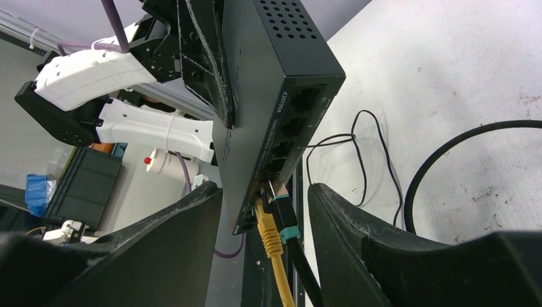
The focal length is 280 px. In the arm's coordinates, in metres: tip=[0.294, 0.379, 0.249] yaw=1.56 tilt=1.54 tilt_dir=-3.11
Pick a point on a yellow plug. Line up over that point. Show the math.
Yellow plug: pixel (268, 230)
Going straight down, the gripper lands at: (263, 187)
Offset right in the image ≈ -0.019 m
Offset up in the image ≈ -0.014 m
Image right, in the arm's axes = (cos(yaw), sin(yaw)) = (cos(1.56), sin(1.56)) = (0.011, 1.000)
Image up, in the arm's axes = (-sin(yaw), cos(yaw)) = (-1.000, 0.011)
Move = offset right × image right + offset up × image up = -0.019 × (0.011, 1.000) + (-0.014) × (-1.000, 0.011) = (0.014, -0.019) m
Goal = tip + move = (0.294, 0.379) + (0.014, -0.019) = (0.308, 0.360) m
Length of the move = √(0.014² + (-0.019)²) = 0.024 m
Lined up before the move (within 0.02 m)? 0.024 ≥ 0.02, so no
